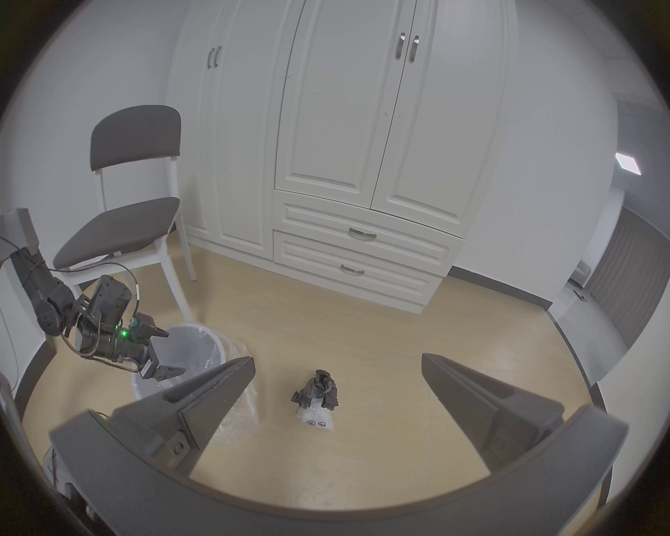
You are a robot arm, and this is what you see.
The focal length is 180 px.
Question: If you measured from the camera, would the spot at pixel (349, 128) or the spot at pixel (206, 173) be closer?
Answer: The spot at pixel (349, 128) is in front.

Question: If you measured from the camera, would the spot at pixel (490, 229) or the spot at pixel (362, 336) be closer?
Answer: The spot at pixel (362, 336) is in front.

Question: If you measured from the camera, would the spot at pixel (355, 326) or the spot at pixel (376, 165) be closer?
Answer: The spot at pixel (376, 165) is in front.

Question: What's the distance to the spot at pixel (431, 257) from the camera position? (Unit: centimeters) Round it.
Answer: Close to 69 centimeters.

